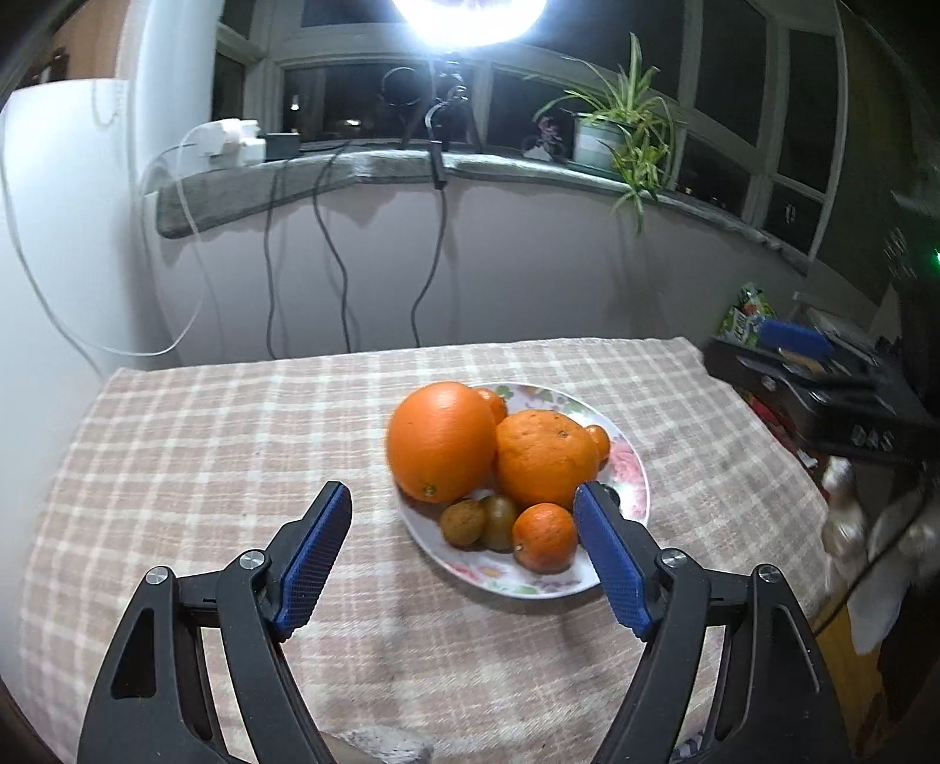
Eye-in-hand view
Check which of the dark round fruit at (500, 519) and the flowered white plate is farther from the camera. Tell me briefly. The flowered white plate, by depth.
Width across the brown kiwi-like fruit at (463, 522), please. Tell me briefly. 2.6 cm
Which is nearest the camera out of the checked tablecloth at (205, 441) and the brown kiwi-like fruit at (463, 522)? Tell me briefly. Pretty sure it's the brown kiwi-like fruit.
